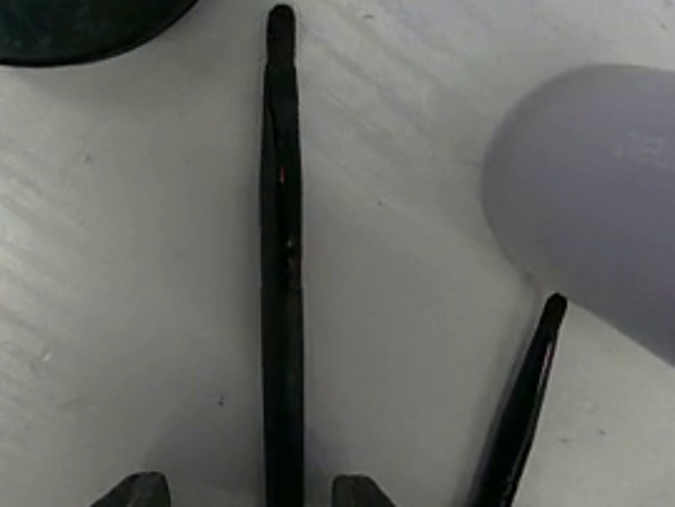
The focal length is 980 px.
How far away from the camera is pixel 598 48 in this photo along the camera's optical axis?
13.9 centimetres

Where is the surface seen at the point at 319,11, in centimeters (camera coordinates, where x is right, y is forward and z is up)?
(-0.2, 13.2, 3.1)

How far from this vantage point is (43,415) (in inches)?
5.45

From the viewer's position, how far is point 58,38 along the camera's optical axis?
0.319 ft

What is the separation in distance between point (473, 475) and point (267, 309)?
0.139ft

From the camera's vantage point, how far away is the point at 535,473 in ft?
0.499

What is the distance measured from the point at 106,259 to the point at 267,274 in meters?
0.022

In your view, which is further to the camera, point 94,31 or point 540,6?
point 540,6

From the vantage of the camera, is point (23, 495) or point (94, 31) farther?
point (23, 495)

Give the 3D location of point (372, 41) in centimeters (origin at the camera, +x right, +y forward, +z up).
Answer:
(0.4, 13.4, 2.7)

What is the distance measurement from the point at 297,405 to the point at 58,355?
0.035 metres

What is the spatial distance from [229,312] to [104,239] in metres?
0.020

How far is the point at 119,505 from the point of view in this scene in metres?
0.123

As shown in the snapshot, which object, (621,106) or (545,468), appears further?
(545,468)

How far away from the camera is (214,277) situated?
0.452 ft

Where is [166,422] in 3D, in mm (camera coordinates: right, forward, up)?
(-25, 141, -25)

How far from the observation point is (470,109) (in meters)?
0.138

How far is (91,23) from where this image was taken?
9.7 cm

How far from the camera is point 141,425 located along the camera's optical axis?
0.141 m

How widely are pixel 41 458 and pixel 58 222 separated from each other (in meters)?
0.035
